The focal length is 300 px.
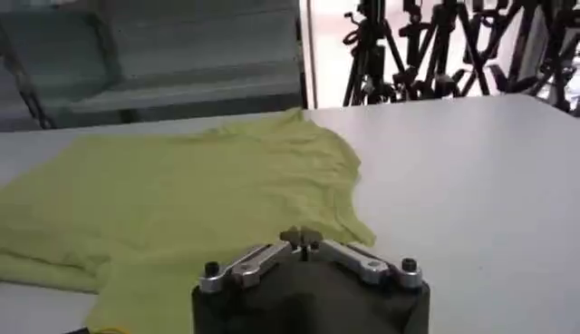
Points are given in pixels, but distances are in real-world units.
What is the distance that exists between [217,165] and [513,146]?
0.393m

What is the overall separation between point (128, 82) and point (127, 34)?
20.8 cm

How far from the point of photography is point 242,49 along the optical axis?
1.327 metres

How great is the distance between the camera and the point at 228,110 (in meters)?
1.417

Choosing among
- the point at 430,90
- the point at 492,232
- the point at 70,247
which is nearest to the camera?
the point at 492,232

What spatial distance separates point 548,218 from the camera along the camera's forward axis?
26.9cm

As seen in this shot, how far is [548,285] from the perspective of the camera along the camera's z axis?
0.699 feet

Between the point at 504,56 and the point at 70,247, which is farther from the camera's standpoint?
the point at 504,56

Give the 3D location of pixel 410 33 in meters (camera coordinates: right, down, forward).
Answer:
(0.397, -0.476, 1.018)

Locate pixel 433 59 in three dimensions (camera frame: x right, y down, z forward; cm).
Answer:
(49.7, -40.2, 105.9)

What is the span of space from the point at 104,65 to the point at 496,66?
1.702m

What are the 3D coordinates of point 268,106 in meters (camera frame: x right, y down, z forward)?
(-0.116, -0.307, 1.399)

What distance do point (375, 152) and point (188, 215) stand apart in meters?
0.251

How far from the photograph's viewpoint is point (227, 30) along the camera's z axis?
50.94 inches

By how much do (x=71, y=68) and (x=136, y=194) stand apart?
47.89 inches

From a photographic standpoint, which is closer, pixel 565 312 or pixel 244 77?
pixel 565 312

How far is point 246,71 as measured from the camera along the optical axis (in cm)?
124.5

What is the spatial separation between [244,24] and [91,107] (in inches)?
27.29

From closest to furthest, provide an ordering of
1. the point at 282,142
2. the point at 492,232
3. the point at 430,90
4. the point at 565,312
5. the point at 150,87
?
1. the point at 565,312
2. the point at 492,232
3. the point at 282,142
4. the point at 430,90
5. the point at 150,87

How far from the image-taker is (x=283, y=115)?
0.556 metres

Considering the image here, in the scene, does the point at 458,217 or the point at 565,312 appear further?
the point at 458,217

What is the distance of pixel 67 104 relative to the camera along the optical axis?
1.145 m

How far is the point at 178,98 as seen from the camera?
3.594ft
